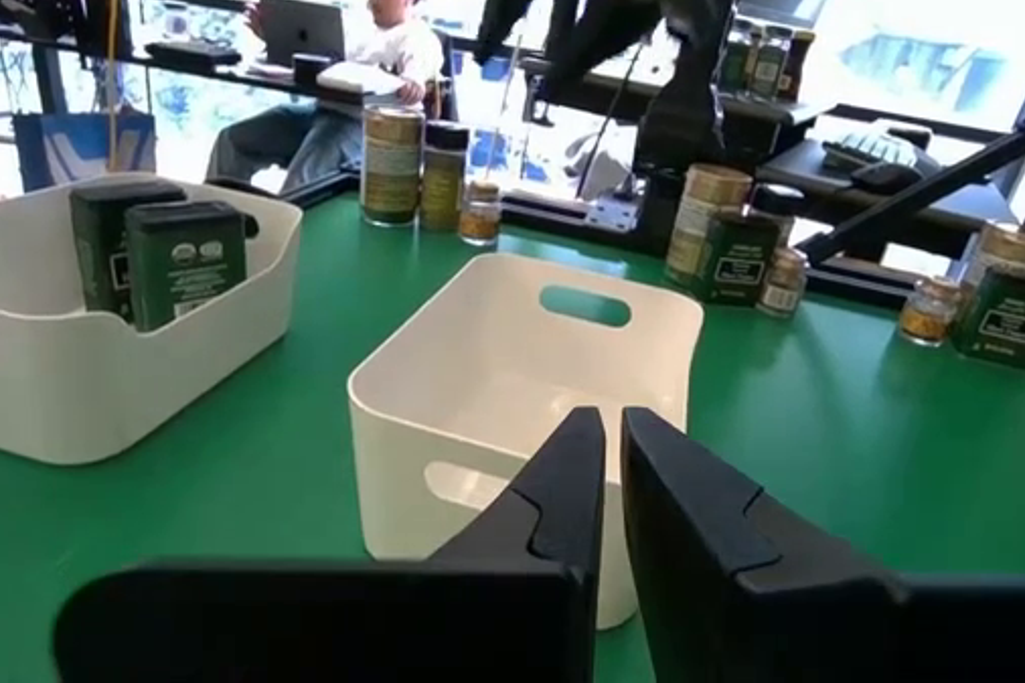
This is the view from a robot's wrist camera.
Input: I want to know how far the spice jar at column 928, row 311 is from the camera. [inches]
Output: 23.4
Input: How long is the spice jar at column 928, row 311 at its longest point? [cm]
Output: 6.4
